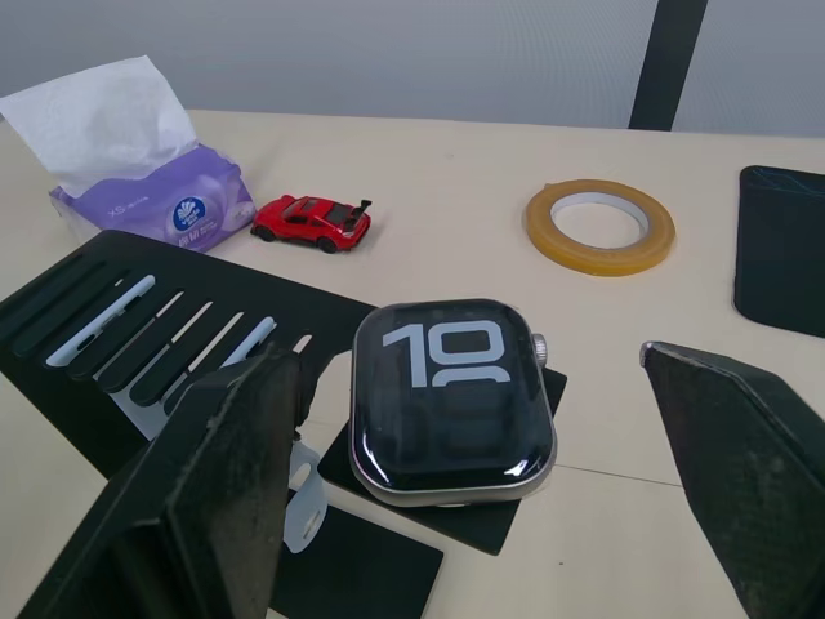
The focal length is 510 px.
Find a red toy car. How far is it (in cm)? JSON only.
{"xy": [310, 221], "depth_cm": 39.6}
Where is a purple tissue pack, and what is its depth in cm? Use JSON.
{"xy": [142, 194], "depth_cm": 35.8}
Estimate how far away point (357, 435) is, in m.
0.100
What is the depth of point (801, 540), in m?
0.061
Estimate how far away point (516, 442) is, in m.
0.094
